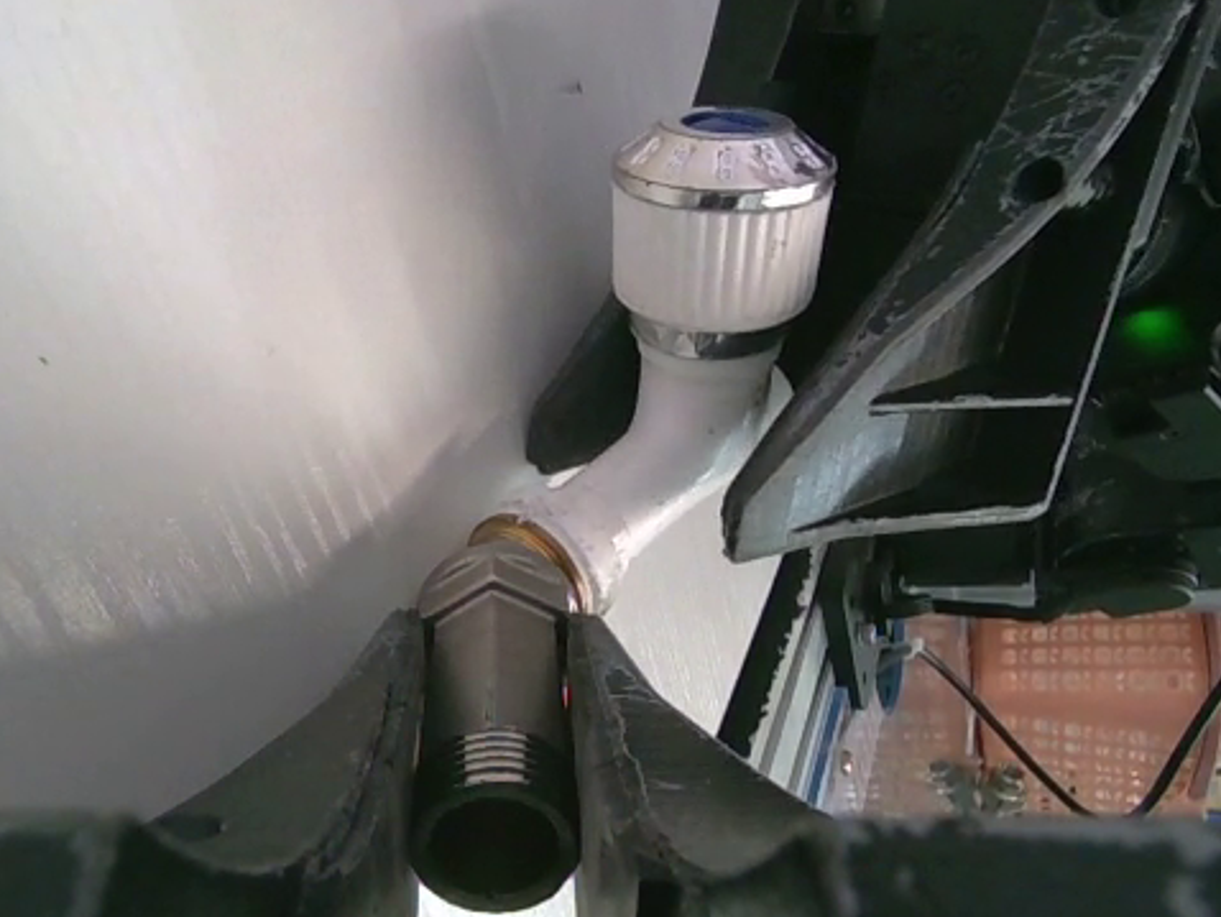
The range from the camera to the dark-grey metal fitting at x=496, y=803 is 12.0 centimeters.
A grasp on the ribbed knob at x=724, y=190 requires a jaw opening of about 3.5 centimeters.
